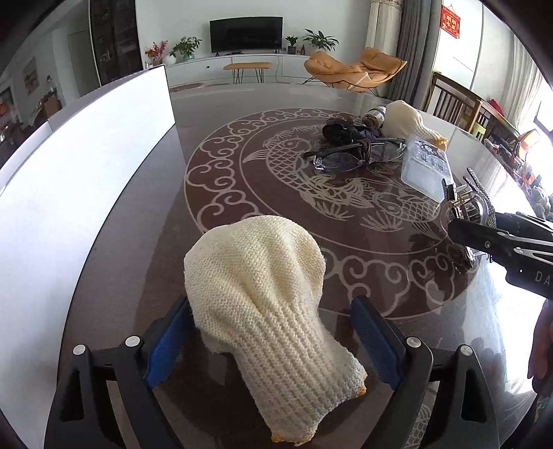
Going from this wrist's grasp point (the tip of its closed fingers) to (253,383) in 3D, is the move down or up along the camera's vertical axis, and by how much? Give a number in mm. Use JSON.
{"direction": "down", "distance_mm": 21}

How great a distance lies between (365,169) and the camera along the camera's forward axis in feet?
0.659

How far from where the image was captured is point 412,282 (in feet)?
0.415

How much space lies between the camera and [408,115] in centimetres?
19.6

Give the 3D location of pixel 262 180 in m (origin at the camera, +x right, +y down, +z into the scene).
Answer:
(-0.007, -0.051, 0.181)

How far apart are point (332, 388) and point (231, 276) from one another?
0.201ft

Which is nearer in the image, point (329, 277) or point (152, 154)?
point (329, 277)

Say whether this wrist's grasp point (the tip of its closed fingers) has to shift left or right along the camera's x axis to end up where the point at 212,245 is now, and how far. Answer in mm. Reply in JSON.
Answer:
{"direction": "left", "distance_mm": 26}

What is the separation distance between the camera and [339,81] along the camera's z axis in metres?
1.290

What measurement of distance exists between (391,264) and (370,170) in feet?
0.376

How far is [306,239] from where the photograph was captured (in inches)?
3.92

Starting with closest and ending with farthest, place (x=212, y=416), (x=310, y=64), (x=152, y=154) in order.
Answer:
(x=212, y=416) < (x=152, y=154) < (x=310, y=64)

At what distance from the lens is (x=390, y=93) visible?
187.0 cm

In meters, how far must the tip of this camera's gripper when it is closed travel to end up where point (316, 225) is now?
0.061

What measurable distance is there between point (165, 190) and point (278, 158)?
0.114 metres

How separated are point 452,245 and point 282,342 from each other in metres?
0.188

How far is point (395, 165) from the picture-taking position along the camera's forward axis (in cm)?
21.2

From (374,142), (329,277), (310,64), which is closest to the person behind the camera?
(329,277)

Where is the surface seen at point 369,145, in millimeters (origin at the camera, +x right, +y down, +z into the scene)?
(98, -92, 180)

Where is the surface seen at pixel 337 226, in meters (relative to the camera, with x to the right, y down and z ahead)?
(0.050, -0.010, 0.154)

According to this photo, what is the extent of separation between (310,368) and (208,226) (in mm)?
117

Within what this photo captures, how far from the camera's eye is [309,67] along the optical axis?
1.368 metres

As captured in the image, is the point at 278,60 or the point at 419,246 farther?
the point at 278,60

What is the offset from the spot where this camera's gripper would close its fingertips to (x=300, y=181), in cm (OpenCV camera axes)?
(2.6, -8.6, 5.2)

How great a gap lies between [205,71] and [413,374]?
2933 mm

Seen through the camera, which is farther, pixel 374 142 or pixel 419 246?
pixel 374 142

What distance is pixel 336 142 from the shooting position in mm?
213
